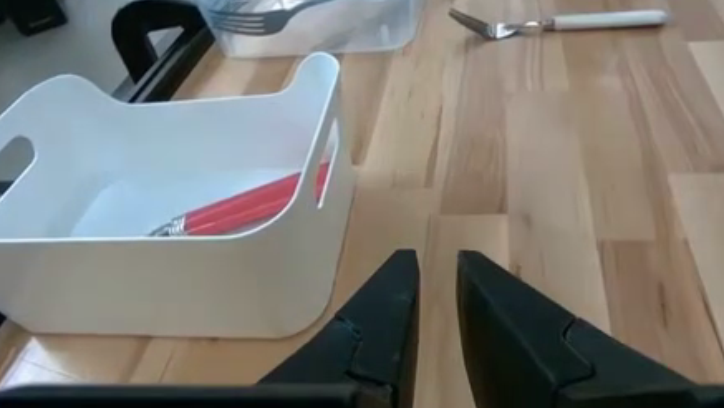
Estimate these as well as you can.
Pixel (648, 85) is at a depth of 0.350 m.
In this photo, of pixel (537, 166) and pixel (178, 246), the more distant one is pixel (537, 166).
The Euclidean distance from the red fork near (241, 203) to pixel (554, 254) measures 0.183 m.
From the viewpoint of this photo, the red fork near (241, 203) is 0.330 m away.
